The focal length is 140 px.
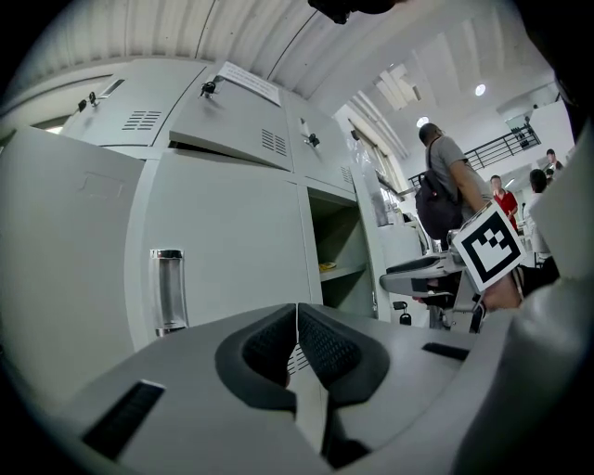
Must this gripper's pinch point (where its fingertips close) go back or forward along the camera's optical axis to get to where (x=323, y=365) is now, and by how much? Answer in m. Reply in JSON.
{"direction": "back", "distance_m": 0.039}

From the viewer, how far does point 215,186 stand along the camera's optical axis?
0.653 ft

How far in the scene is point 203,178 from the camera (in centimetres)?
18.9

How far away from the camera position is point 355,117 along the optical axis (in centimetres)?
327.2

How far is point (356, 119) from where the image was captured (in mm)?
3331

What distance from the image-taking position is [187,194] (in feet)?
0.555

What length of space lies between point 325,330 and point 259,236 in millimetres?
179

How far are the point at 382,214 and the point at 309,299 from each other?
705 mm

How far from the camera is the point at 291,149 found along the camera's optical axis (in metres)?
0.331

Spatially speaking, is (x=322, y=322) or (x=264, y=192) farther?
(x=264, y=192)

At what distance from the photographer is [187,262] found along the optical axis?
153 millimetres

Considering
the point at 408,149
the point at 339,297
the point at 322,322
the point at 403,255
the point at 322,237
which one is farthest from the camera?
the point at 408,149

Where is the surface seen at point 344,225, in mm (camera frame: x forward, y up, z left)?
(569, 41, -202)

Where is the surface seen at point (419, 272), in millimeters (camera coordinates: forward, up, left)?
(151, -50, -165)

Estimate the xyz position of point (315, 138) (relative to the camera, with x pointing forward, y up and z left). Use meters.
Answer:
(0.357, 0.280, -0.053)

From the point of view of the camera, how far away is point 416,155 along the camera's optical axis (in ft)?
14.431

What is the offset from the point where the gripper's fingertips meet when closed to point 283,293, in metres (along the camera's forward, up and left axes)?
(0.116, -0.044, 0.030)

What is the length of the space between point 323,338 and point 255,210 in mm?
209

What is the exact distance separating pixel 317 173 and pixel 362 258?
0.349 metres

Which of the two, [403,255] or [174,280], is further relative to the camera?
[403,255]

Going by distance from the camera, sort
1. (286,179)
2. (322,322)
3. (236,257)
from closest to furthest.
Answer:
(322,322), (236,257), (286,179)

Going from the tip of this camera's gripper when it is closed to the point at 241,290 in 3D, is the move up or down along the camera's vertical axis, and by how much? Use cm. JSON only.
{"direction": "down", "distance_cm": 2.6}

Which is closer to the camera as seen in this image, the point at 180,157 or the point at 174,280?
the point at 174,280

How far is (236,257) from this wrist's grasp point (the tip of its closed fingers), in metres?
0.129

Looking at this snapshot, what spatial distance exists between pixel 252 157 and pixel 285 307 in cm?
26.7

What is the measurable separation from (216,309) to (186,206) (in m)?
0.148

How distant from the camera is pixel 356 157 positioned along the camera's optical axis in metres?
0.759
